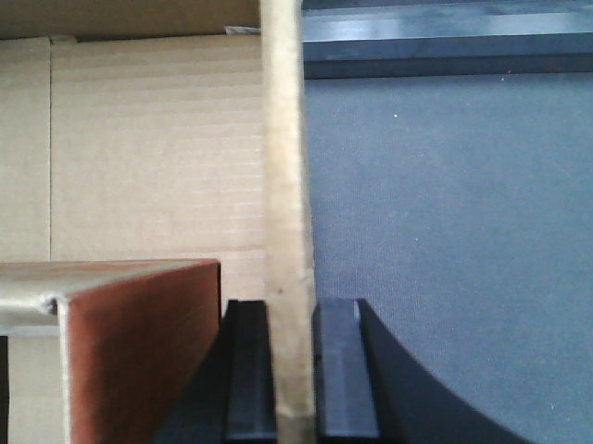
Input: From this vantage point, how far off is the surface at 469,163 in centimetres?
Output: 62.5 cm
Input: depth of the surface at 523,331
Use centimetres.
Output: 48.5 cm
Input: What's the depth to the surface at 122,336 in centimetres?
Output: 12.8 cm
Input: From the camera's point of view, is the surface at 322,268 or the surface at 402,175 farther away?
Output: The surface at 402,175
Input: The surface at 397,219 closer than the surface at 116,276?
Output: No
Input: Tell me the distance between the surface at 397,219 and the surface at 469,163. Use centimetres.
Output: 14.2 cm
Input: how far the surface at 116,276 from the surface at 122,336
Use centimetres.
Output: 2.1 cm
